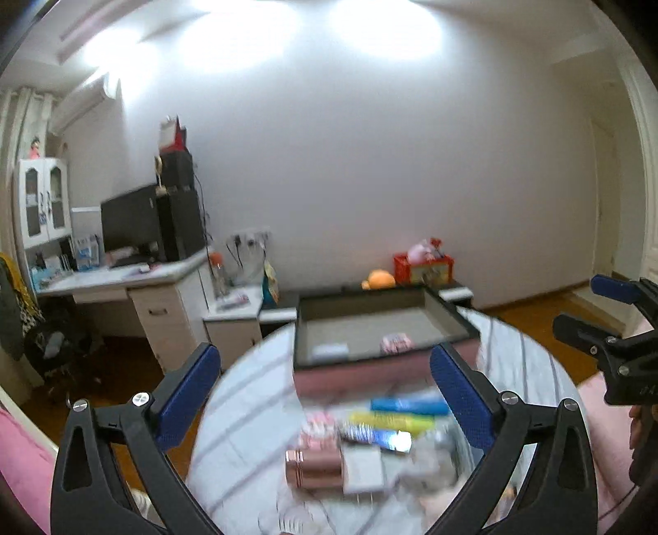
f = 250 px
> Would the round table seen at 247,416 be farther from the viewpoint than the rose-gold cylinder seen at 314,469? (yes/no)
Yes
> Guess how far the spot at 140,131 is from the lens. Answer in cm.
120.4 cm
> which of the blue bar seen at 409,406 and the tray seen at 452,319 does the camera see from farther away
The tray
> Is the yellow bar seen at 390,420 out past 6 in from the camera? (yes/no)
Yes
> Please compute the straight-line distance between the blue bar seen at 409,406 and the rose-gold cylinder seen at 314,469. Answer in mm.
149 mm
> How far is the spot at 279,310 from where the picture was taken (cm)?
130.4 cm
